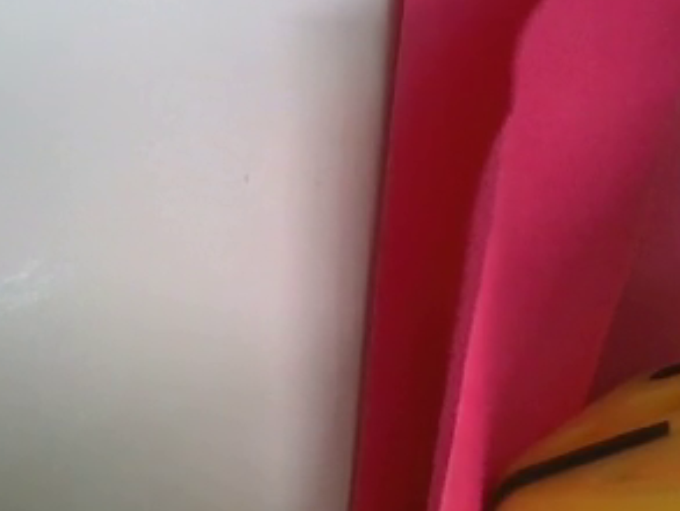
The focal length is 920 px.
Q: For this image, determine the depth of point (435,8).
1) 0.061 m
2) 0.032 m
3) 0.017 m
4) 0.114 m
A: 4) 0.114 m
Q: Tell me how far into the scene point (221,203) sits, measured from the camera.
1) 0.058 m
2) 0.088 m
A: 2) 0.088 m
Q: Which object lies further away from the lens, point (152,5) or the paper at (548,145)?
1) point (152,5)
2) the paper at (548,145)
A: 2) the paper at (548,145)
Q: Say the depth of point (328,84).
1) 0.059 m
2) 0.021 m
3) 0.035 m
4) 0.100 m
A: 4) 0.100 m
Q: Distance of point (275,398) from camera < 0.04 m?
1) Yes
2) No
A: 2) No
